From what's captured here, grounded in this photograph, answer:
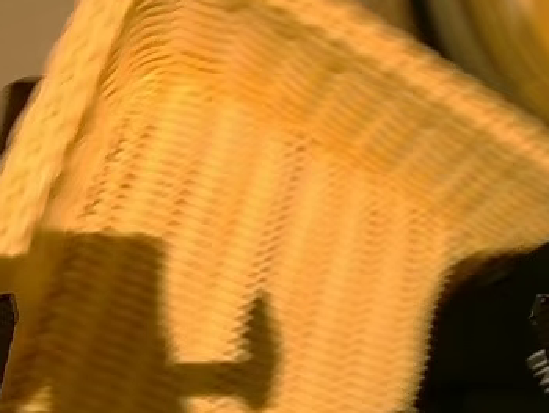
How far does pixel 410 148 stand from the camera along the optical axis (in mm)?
275

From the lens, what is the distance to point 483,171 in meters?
0.272

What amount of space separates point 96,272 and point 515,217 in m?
0.187

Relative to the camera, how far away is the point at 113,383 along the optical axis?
0.236 metres

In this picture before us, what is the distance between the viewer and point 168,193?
262 millimetres

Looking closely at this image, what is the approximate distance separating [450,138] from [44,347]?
0.183 metres

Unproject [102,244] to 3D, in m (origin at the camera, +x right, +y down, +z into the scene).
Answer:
(-0.070, 0.015, 0.247)

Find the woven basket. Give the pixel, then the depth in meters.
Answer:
(228, 189), 0.273 meters

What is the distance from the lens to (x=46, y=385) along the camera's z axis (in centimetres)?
22.5

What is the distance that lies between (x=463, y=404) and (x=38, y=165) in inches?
8.10

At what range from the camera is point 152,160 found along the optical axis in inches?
10.34

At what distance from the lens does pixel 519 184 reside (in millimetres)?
271

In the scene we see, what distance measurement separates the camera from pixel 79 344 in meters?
0.234

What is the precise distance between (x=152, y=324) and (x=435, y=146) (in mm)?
139

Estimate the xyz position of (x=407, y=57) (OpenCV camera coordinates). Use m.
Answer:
(0.049, -0.055, 0.240)
